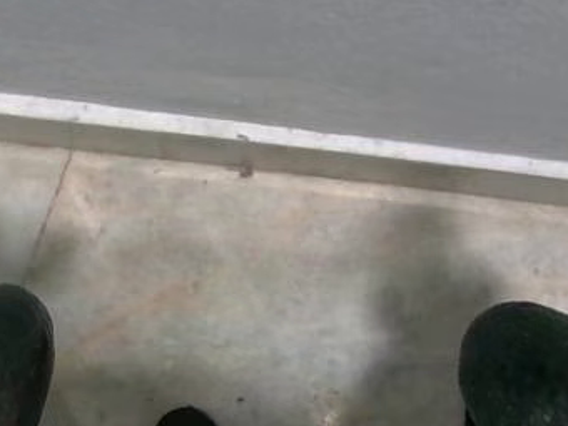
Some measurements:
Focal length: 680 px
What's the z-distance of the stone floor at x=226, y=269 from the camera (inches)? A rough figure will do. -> about 26 inches
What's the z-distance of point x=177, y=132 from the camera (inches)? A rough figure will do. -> about 22 inches
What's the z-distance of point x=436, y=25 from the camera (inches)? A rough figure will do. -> about 15 inches
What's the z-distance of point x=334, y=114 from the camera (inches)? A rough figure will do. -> about 21 inches
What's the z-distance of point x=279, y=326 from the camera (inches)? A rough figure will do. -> about 25 inches
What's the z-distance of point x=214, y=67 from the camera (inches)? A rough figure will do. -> about 18 inches
